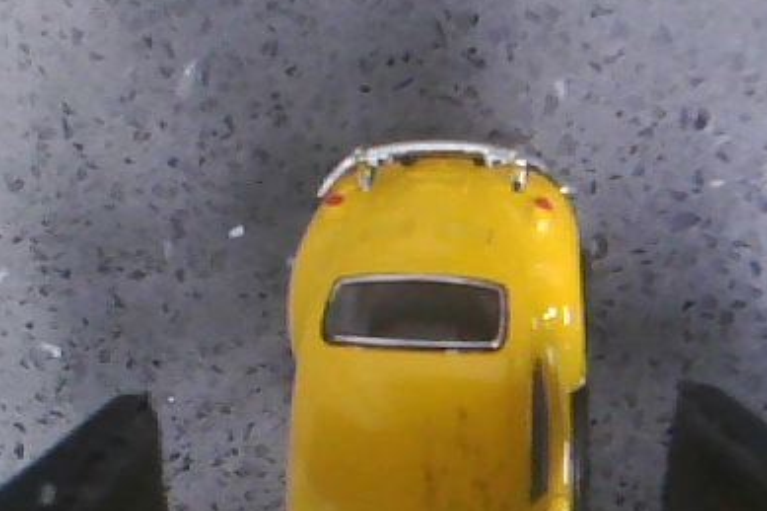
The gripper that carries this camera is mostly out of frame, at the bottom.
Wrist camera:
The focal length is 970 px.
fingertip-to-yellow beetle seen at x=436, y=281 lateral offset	0.2 inches to the right.
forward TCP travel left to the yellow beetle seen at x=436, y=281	1.0 inches.
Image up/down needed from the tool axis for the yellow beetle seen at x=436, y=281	Up.
